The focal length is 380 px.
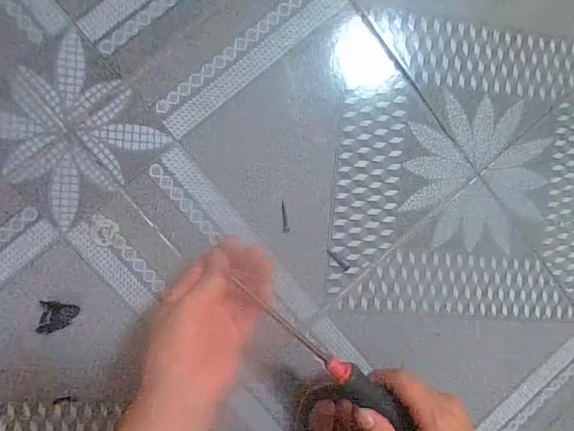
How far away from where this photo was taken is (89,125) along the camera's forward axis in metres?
0.367

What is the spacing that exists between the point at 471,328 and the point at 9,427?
0.492 meters

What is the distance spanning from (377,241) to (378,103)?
148 millimetres

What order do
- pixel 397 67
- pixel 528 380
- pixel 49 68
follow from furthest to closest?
pixel 528 380
pixel 397 67
pixel 49 68

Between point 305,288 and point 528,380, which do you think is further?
point 528,380

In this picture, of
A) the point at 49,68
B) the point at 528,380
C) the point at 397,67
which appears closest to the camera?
the point at 49,68

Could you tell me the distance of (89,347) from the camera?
37.6cm

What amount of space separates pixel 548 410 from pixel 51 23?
68.7 centimetres

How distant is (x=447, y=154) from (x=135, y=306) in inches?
14.41

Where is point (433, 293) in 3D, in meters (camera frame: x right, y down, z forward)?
(0.165, 0.087, 0.433)

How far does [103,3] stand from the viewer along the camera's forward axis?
36.4 cm

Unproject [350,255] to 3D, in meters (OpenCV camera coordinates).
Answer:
(0.068, 0.043, 0.417)

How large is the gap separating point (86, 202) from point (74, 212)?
0.046ft

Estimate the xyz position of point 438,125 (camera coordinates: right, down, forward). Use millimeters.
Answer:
(165, -98, 422)

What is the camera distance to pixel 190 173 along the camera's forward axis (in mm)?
386

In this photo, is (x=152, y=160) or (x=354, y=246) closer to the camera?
(x=152, y=160)

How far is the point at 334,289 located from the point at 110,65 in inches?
12.44

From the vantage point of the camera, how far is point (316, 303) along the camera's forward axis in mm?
409

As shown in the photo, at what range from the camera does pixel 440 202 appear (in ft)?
1.405

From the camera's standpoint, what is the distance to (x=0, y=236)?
36.2 centimetres

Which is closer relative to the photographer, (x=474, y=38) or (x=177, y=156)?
(x=177, y=156)

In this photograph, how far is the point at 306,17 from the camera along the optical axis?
1.293 feet

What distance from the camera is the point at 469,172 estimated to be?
1.416 ft
